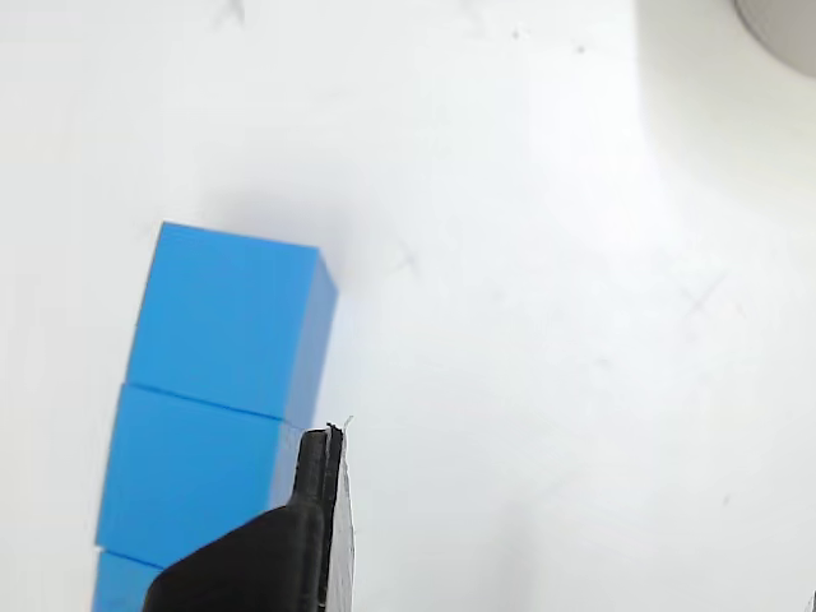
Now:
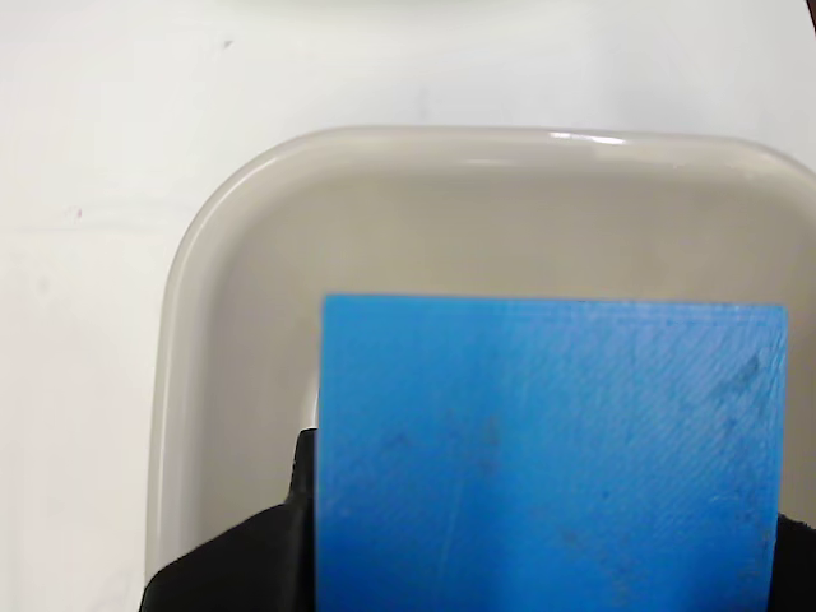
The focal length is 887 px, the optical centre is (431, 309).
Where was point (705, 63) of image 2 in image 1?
out of view
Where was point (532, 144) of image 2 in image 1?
out of view
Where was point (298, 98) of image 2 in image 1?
out of view
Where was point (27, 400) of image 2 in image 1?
out of view
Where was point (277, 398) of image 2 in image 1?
out of view
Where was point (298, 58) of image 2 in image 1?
out of view
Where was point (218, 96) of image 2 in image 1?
out of view
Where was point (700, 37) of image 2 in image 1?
out of view
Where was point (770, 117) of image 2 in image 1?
out of view
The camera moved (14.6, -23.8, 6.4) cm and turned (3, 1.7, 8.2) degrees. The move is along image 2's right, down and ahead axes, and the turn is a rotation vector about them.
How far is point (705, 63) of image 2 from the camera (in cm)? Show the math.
Match in image 1: out of view, so can't triangulate
Depth ~ 33.4 cm
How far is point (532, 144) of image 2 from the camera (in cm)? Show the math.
Match in image 1: out of view, so can't triangulate
Depth ~ 22.5 cm
